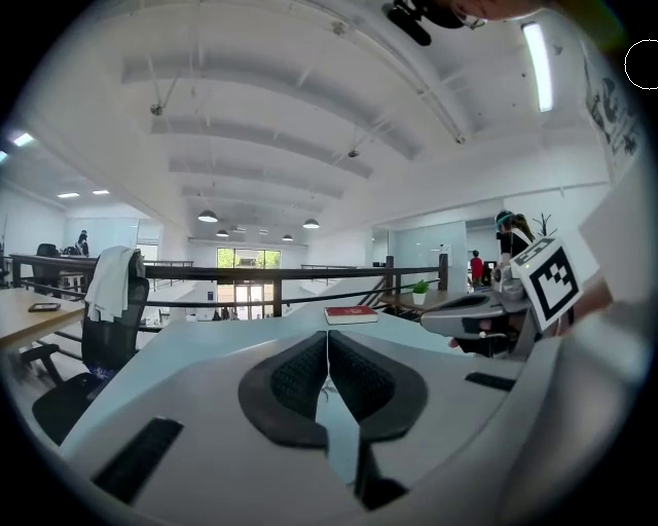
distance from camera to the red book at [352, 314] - 0.81 m
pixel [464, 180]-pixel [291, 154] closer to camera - pixel [464, 180]
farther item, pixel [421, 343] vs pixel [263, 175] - pixel [263, 175]
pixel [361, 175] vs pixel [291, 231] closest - pixel [361, 175]
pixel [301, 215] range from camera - 6.43 m
